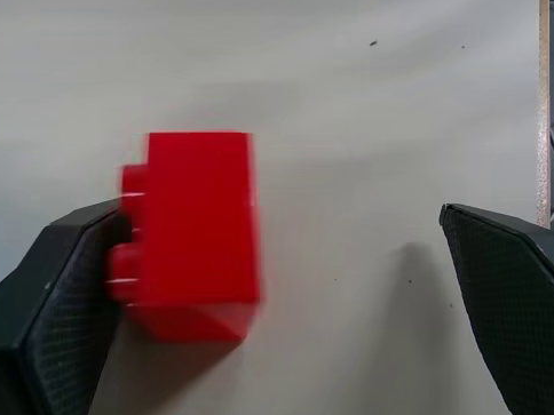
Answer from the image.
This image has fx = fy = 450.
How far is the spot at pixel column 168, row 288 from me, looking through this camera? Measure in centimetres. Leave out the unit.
7.2

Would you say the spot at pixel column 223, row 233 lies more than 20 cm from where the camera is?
Nope.

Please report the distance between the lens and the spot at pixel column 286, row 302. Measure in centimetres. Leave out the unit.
10.3

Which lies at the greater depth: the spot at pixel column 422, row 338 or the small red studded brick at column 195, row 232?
spot at pixel column 422, row 338

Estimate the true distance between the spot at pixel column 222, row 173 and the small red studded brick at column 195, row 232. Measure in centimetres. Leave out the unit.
1.3

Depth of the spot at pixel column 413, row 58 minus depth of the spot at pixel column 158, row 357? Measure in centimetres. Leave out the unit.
5.0

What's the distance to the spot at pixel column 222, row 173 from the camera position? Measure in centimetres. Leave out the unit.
8.4

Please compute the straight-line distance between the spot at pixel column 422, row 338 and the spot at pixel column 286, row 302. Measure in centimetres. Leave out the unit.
3.2

